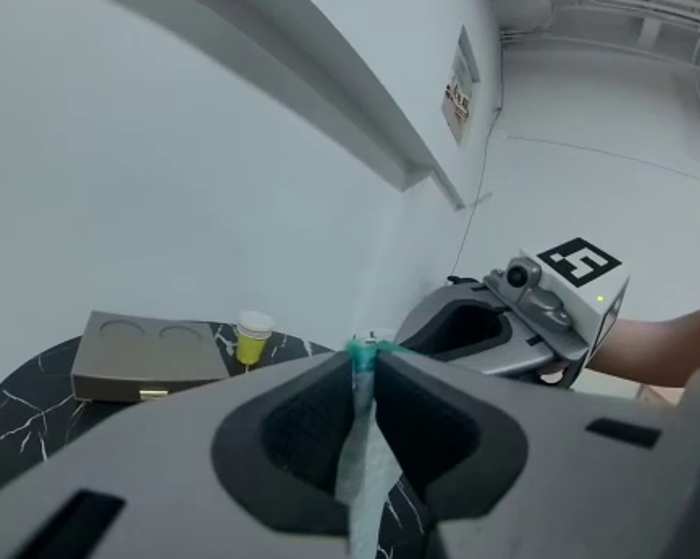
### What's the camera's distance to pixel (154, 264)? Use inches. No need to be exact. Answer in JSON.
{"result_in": 18}

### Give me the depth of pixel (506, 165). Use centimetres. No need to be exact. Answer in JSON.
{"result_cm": 145}

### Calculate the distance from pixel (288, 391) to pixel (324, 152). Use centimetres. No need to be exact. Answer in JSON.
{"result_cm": 75}

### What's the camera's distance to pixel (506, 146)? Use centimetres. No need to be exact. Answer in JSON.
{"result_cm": 143}

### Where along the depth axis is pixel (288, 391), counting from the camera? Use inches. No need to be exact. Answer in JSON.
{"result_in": 3}

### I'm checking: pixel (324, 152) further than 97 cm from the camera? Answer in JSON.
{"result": false}

